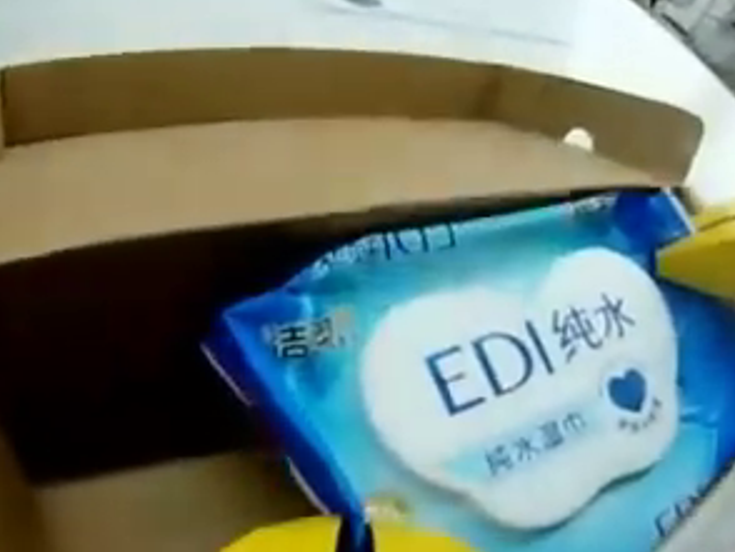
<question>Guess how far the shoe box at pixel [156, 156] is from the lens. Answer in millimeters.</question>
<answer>Approx. 191 millimeters</answer>
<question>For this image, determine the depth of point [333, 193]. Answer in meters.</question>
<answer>Approx. 0.153 meters</answer>
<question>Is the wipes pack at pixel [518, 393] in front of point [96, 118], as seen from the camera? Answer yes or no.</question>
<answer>Yes</answer>
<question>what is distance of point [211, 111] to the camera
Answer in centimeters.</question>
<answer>Approx. 25.5 centimeters</answer>
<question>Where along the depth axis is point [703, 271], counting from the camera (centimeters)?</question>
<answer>Approx. 16.2 centimeters</answer>
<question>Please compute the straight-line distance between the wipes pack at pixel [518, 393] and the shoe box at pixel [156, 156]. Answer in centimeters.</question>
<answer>Approx. 15.6 centimeters</answer>
